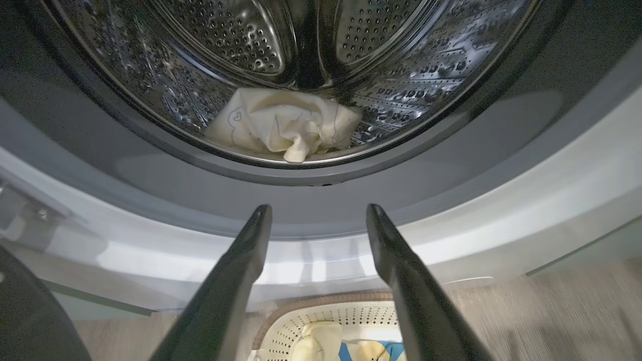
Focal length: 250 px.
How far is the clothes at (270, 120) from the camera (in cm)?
28.7
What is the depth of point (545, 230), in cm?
19.9
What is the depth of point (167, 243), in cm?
22.2
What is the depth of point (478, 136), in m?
0.182
